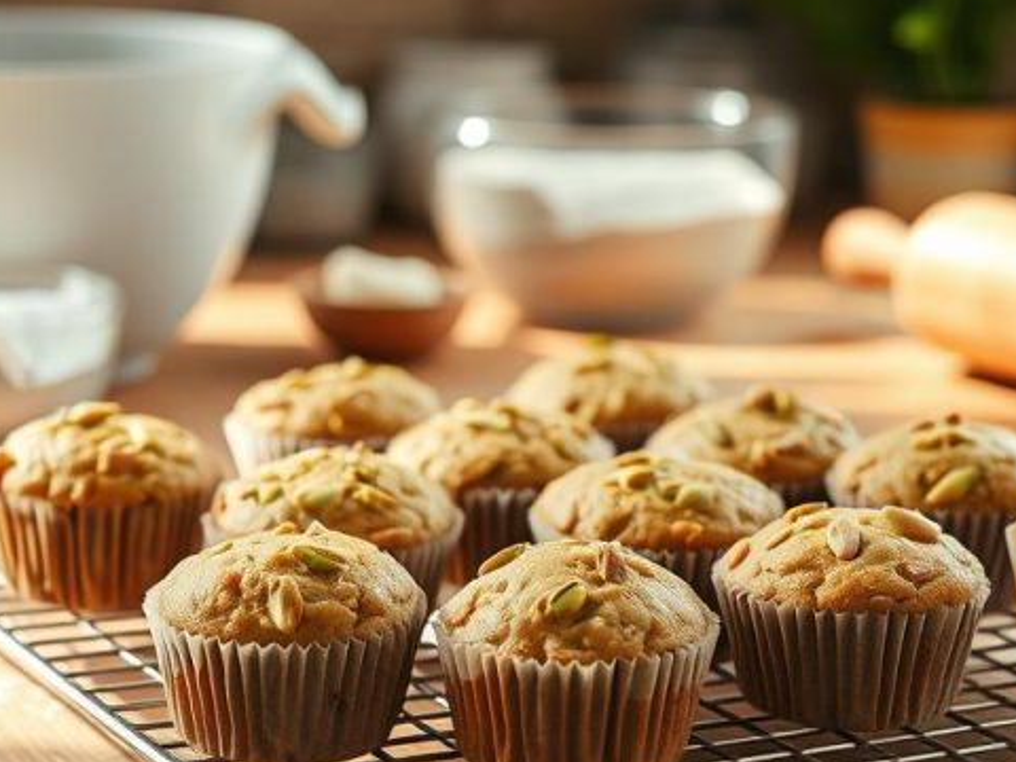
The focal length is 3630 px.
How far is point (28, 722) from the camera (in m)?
1.009
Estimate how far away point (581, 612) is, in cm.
91.7
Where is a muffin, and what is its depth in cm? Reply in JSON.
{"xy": [286, 646], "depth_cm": 91.8}
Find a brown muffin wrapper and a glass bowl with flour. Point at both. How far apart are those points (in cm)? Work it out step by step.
Brown muffin wrapper: pixel (286, 693), depth ≈ 92.2 cm
Glass bowl with flour: pixel (612, 200), depth ≈ 151.5 cm
Difference in the image plane ≈ 21.4 cm
Depth difference = 151.5 - 92.2 = 59.3 cm
Straight-line distance = √(difference in the image plane² + depth difference²) = √(21.4² + 59.3²) = 63.0 cm
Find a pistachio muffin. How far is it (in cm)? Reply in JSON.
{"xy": [574, 663], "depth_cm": 90.5}
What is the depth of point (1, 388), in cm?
123.5
